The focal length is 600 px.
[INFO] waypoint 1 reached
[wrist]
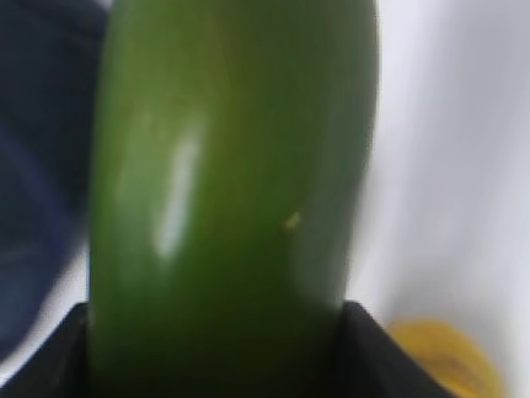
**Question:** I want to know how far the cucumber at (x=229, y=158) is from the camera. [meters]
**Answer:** 0.078 metres

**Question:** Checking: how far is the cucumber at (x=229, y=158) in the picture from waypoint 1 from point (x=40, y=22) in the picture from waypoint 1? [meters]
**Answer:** 0.354 metres

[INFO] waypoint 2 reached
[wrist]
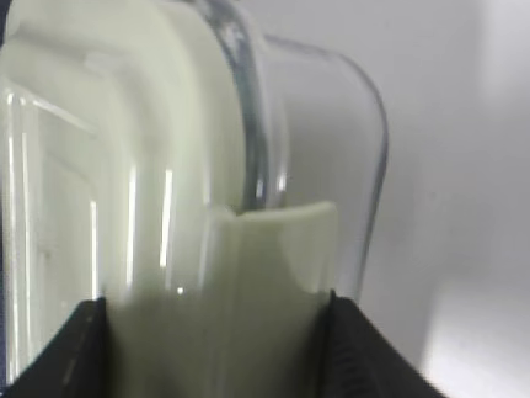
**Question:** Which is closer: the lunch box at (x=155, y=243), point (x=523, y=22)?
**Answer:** the lunch box at (x=155, y=243)

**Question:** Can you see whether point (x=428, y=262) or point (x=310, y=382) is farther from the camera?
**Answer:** point (x=428, y=262)

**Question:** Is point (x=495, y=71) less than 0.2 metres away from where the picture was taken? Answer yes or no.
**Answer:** yes

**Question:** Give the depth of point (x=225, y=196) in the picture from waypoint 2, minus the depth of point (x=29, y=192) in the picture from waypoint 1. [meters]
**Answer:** -0.273 metres

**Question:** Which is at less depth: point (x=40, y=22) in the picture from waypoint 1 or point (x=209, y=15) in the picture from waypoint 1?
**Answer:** point (x=209, y=15) in the picture from waypoint 1

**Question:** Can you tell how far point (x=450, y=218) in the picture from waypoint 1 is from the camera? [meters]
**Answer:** 0.316 metres

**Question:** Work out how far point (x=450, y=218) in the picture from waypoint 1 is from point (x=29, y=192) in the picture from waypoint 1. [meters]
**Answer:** 0.244 metres

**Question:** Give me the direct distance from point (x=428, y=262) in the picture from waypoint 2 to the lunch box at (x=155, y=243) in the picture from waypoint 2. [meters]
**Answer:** 0.069 metres

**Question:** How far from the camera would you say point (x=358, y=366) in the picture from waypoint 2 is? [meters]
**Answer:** 0.091 metres

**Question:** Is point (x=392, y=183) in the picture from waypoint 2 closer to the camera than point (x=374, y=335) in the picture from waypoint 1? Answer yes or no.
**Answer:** no

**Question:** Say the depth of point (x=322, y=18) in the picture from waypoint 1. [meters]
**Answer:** 0.080 metres

